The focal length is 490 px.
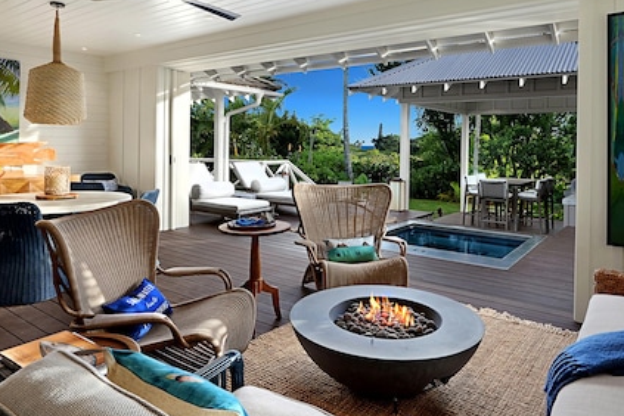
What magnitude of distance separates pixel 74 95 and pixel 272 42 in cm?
237

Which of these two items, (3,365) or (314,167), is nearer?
(3,365)

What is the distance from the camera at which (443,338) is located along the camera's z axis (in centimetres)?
242

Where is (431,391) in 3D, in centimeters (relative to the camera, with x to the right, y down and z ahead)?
(66, 100, 273)

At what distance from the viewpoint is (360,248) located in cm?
413

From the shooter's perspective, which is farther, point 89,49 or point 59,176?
point 89,49

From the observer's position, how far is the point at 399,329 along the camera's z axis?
2.65m

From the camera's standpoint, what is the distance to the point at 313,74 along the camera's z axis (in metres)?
19.9

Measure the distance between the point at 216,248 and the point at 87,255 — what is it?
379 centimetres

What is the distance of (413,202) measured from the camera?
1538 centimetres

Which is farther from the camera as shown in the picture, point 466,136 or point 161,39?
point 466,136

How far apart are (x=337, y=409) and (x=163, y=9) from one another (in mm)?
4514

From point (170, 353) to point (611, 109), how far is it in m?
3.39

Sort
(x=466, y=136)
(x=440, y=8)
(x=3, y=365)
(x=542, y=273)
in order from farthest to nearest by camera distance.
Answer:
(x=466, y=136), (x=542, y=273), (x=440, y=8), (x=3, y=365)

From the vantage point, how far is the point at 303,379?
2875 millimetres

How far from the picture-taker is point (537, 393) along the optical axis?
2716 mm

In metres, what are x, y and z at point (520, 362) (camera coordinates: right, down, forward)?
(1.31, 0.96, 3.08)

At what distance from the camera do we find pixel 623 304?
269 cm

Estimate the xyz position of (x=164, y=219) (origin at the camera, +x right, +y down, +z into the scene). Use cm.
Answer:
(-229, 16, 770)

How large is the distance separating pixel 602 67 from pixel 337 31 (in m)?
2.66

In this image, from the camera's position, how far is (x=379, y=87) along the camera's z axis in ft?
31.6

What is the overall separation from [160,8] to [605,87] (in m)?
4.36

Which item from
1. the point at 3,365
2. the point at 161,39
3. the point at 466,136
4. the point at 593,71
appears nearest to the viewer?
the point at 3,365
